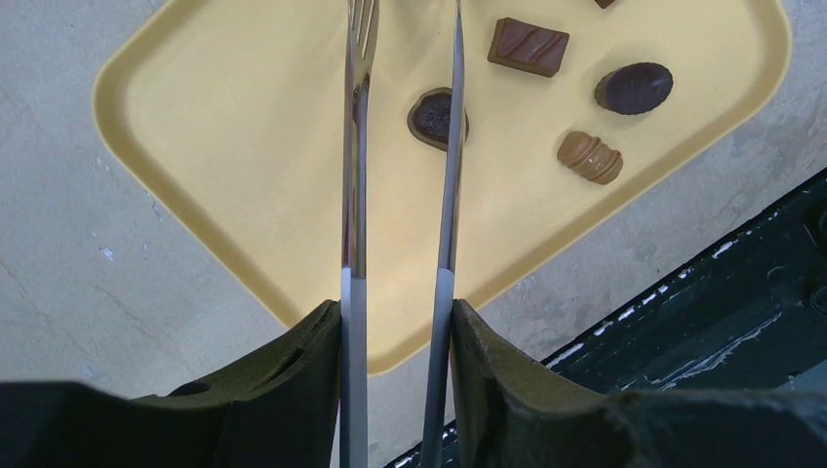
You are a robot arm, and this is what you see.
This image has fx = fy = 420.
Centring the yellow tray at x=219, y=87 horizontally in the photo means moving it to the right.
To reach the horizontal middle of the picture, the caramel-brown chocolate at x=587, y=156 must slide left.
